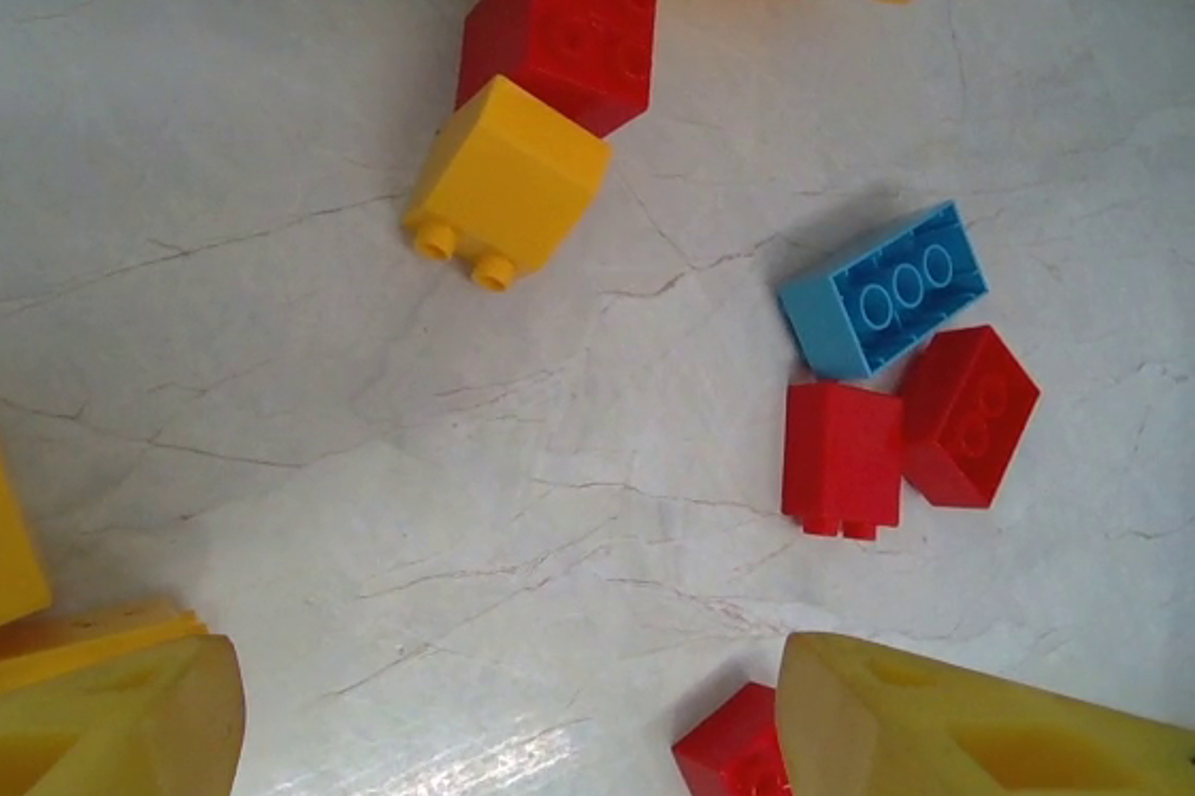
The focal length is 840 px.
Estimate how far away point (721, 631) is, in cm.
22.7
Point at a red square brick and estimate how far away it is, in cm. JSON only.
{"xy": [563, 35], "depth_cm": 17.7}
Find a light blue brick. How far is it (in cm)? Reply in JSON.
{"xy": [889, 290], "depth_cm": 24.1}
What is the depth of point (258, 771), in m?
0.170
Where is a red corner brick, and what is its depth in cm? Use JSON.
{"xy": [738, 775], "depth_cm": 20.2}
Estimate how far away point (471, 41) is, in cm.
20.3
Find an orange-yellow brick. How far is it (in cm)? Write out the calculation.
Position in the image: (505, 175)
Edges: (457, 258), (553, 109)
Size in the image = sqrt((553 - 457)**2 + (258 - 109)**2) = 177 px
Physical size ~ 4.0 cm
Depth = focal length * physical size / size in the image = 840 * 4.0 / 177 = 19.0 cm
